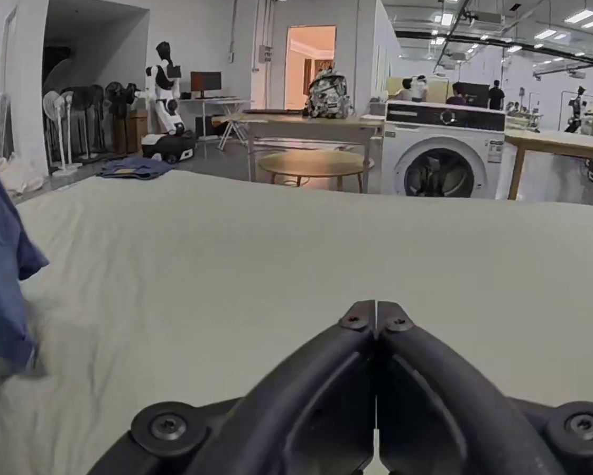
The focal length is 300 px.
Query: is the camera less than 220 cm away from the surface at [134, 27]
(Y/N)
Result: N.
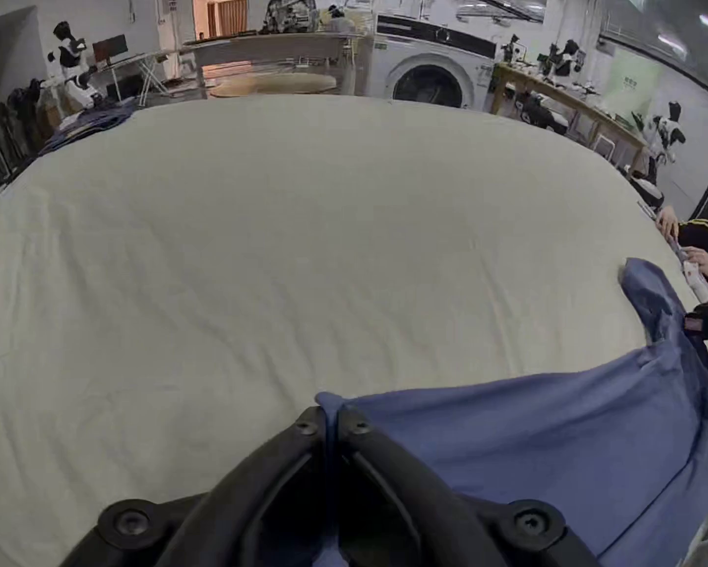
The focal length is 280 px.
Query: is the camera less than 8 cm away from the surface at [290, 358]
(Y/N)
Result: N.
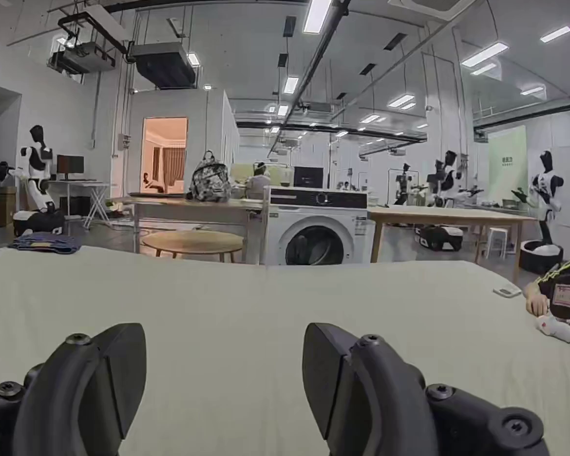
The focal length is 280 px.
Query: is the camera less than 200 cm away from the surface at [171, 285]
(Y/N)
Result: Y.
